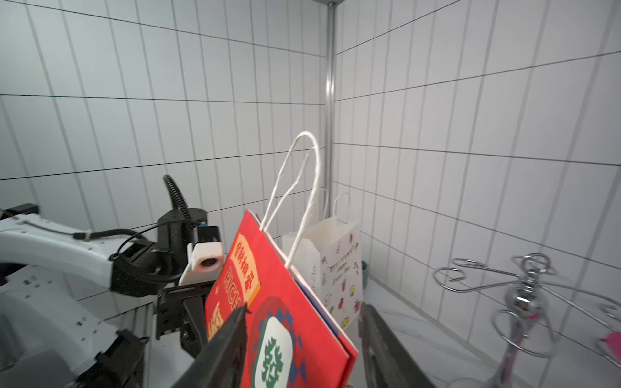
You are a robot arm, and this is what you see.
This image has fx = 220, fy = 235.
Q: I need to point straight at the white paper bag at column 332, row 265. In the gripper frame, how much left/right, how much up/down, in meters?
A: Move 0.071 meters right and 0.284 meters down.
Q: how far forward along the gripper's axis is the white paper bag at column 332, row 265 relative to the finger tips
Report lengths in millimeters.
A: 329 millimeters in the pointing direction.
